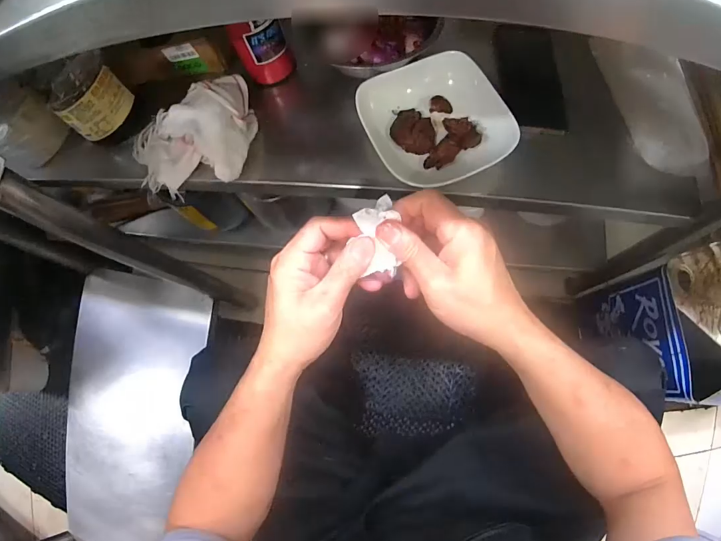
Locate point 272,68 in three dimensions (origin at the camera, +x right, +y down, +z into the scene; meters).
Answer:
(-0.109, -0.248, 0.454)

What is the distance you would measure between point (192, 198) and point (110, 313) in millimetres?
369

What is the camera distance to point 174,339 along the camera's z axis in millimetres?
821

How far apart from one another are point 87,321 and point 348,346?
0.603 m

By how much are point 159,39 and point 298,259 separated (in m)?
0.382

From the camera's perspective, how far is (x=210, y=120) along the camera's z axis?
0.399m

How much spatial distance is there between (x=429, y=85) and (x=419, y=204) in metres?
0.199

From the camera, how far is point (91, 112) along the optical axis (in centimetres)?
41.2

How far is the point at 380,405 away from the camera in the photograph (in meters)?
0.863

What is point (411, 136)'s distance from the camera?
0.415 metres

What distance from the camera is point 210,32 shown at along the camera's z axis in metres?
0.425

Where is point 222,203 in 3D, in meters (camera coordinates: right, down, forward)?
(-0.251, -0.119, 0.709)

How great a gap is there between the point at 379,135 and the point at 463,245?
0.199 m

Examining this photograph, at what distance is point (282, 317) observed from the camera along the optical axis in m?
0.306

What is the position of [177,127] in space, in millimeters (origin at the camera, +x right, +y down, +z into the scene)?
(-224, -170, 443)

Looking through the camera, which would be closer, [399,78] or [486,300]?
[486,300]

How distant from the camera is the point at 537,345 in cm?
28.7

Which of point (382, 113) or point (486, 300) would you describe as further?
point (382, 113)

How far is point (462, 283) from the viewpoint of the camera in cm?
28.7

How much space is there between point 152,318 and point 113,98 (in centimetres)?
54.7
